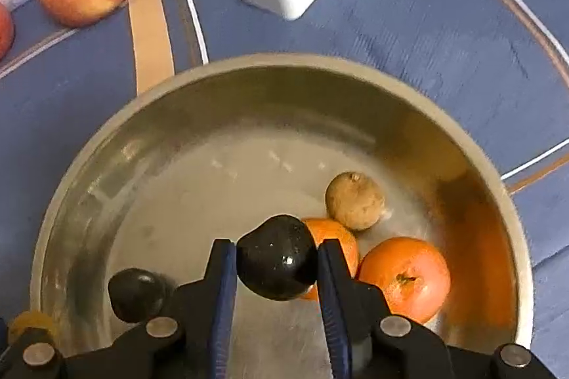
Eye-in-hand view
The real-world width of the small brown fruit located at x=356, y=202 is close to 27 millimetres.
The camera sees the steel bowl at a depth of 211 millimetres.
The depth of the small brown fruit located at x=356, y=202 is 167 millimetres.
